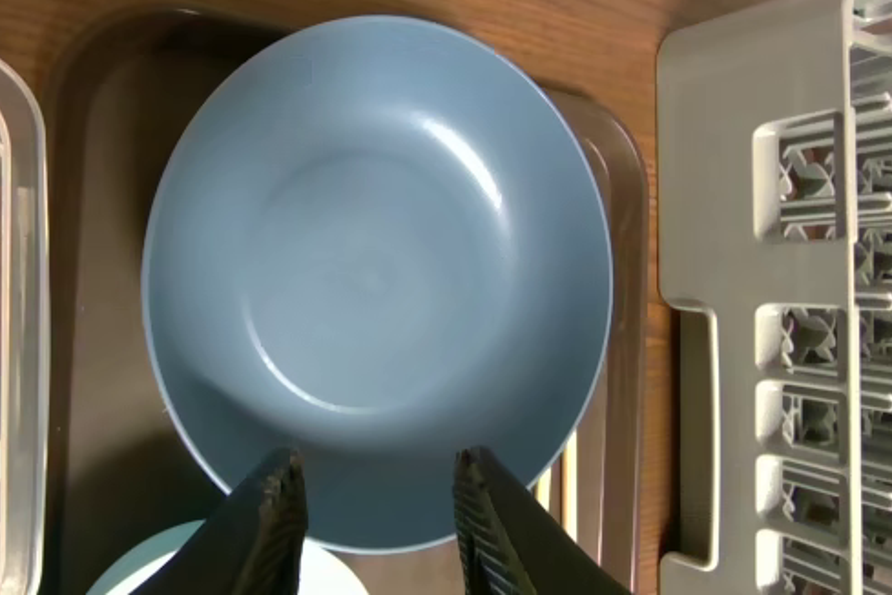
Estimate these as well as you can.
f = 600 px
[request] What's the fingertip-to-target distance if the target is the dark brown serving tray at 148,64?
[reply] Approx. 195 mm.
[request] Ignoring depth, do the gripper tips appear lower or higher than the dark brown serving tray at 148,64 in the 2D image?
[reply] Lower.
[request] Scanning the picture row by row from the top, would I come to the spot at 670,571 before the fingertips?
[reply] No.
